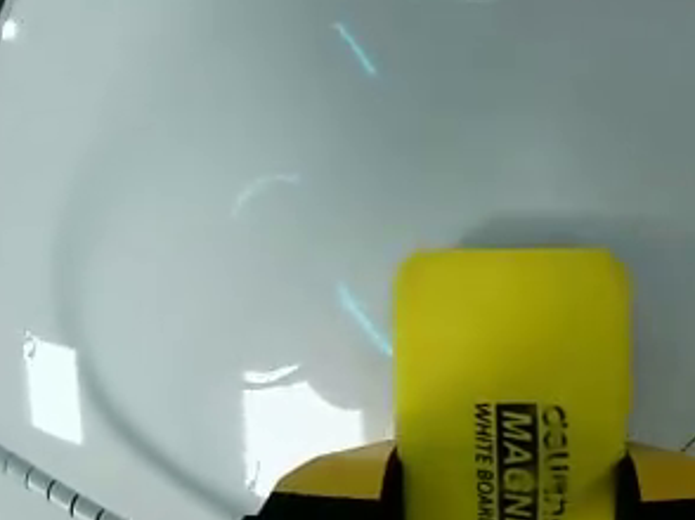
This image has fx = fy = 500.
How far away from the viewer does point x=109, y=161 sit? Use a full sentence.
The distance between the camera and point x=109, y=161 comes out to 170 mm.
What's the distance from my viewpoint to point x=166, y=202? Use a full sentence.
Relative to the camera, point x=166, y=202 sits at a depth of 158 mm.
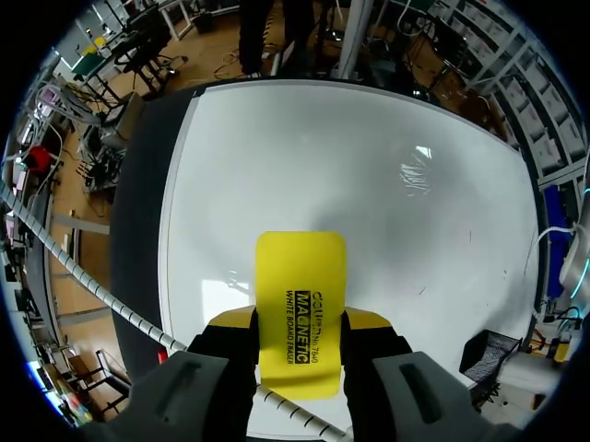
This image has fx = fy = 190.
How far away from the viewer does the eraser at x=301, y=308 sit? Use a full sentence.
The distance between the camera and the eraser at x=301, y=308 comes out to 95 mm.
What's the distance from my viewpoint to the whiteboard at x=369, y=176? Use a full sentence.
Relative to the camera, the whiteboard at x=369, y=176 sits at a depth of 224 mm.
